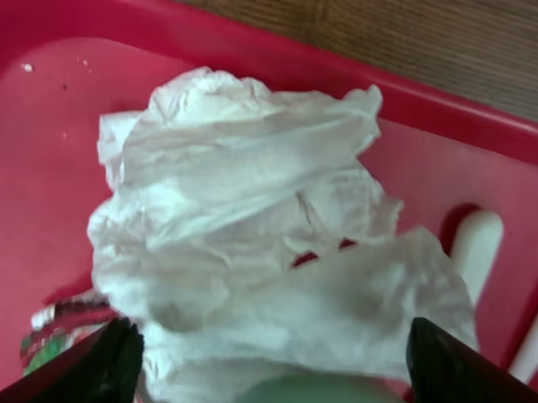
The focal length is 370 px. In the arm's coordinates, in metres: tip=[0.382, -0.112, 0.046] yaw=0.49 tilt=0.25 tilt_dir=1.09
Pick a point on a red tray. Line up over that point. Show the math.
Red tray: at (9, 189)
Where the gripper would land: (254, 280)
Offset right in the image ≈ -0.078 m
Offset up in the image ≈ 0.028 m
Image right, in the arm's axes = (cos(yaw), sin(yaw)) = (cos(0.49), sin(0.49)) = (0.882, 0.471)
Image up, in the arm's axes = (-sin(yaw), cos(yaw)) = (-0.471, 0.882)
Move = offset right · image right + offset up · image up = -0.078 · (0.882, 0.471) + 0.028 · (-0.471, 0.882) = (-0.082, -0.012) m
Goal = tip + move = (0.382, -0.112) + (-0.082, -0.012) = (0.300, -0.124) m
Distance to move = √((-0.082)² + (-0.012)²) = 0.083 m
Lined up to begin with (within 0.02 m)? 0.083 ≥ 0.02, so no
